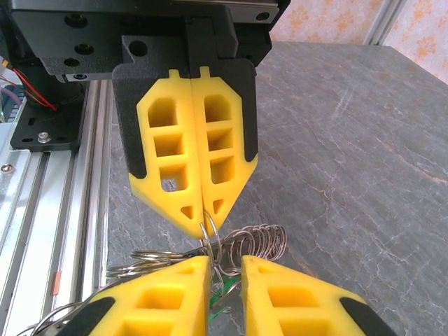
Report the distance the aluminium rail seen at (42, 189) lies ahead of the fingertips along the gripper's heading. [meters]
About 0.171m
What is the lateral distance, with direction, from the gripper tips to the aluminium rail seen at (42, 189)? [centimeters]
19.0cm left
